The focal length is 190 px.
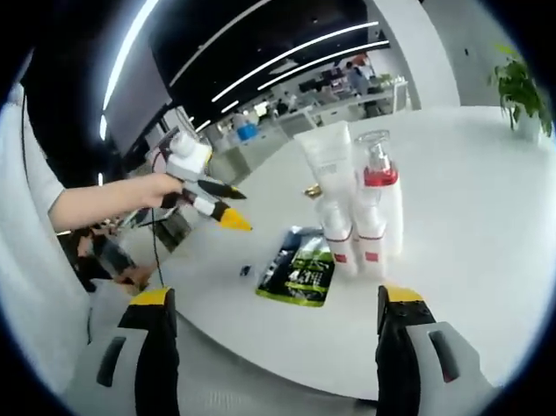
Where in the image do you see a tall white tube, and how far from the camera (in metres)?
(327, 160), 0.193 metres

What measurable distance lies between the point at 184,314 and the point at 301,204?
0.365 meters

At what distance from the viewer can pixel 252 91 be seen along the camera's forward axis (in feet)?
13.226

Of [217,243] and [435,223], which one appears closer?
[435,223]

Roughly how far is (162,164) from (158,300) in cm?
86.3

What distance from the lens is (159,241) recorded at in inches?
62.86

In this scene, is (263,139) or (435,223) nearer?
(435,223)

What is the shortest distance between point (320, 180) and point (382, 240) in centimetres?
9.7

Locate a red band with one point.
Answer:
[376,173]

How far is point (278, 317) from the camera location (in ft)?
0.735

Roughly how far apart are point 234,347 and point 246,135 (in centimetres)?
313.2

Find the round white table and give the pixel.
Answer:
(472, 217)

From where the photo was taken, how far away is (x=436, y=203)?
0.780ft

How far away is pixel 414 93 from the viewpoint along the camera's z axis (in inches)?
66.65

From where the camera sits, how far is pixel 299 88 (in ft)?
13.090

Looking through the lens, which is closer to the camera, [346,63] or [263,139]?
[263,139]

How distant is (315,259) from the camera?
281 mm

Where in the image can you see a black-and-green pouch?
[300, 270]

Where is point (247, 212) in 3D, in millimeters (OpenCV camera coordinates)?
(-93, 15, 560)

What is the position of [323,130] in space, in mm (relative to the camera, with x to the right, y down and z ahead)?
(48, -81, 179)

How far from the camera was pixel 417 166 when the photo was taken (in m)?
0.345
